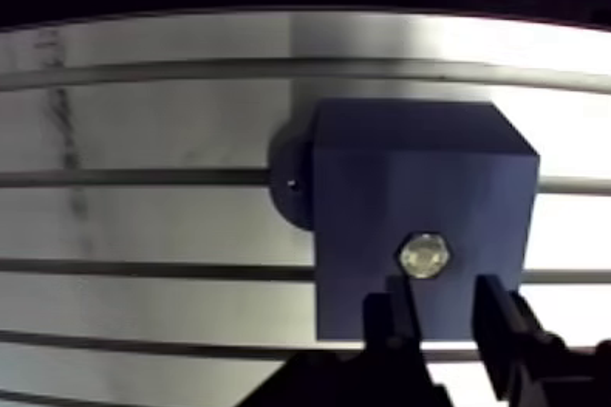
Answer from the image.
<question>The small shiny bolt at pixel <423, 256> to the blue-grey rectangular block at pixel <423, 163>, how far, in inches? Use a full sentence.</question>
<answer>The distance of the small shiny bolt at pixel <423, 256> from the blue-grey rectangular block at pixel <423, 163> is about 1.3 inches.</answer>
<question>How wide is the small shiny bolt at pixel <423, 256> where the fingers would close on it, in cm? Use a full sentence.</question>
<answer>In reality, the small shiny bolt at pixel <423, 256> is 1.7 centimetres wide.</answer>
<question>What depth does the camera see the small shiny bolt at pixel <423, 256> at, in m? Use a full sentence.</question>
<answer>From the lens, the small shiny bolt at pixel <423, 256> is about 0.200 metres away.</answer>
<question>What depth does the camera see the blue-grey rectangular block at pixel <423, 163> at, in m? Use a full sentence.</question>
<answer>The blue-grey rectangular block at pixel <423, 163> is at a depth of 0.187 metres.</answer>
